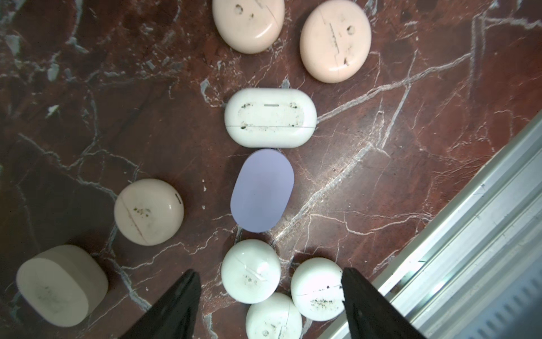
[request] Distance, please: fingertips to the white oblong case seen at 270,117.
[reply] Close to 90 millimeters.
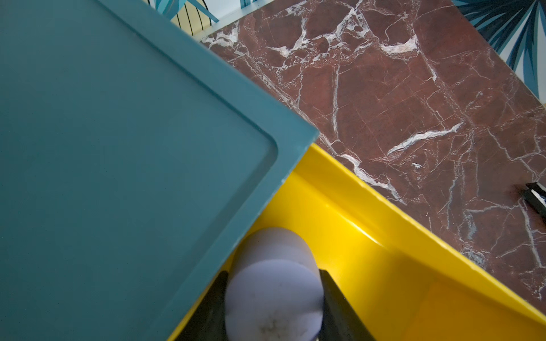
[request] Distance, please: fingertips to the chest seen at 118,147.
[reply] Close to 86 millimeters.
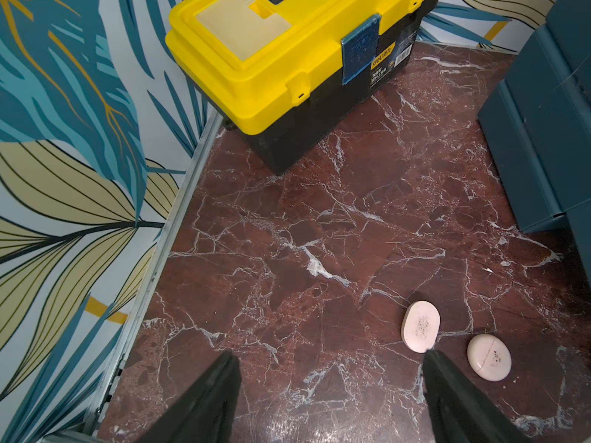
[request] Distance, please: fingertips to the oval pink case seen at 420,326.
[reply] Close to 255 millimeters.
